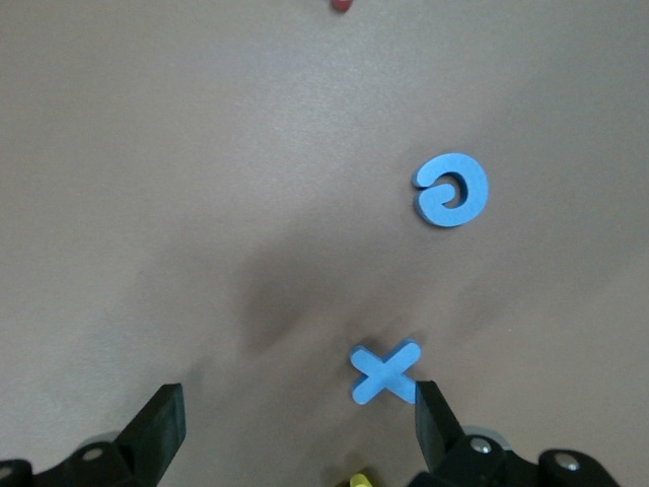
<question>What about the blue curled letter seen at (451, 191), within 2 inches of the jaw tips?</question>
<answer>Nope.</answer>
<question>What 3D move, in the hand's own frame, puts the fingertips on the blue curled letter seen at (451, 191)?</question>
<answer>Right 2.6 inches, up 3.2 inches, forward 0.6 inches.</answer>
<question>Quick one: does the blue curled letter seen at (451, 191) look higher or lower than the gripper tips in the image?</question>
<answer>Higher.</answer>
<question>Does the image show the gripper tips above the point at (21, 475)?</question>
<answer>Yep.</answer>
